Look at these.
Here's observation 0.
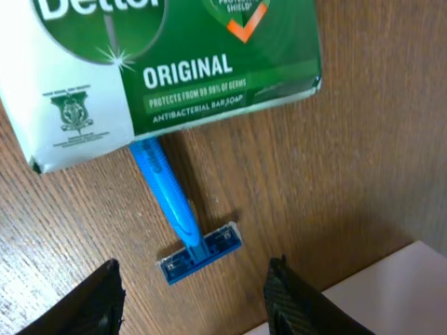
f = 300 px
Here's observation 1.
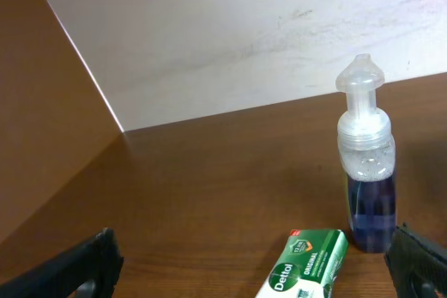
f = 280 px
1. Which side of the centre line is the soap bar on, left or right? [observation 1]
right
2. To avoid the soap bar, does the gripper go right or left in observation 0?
right
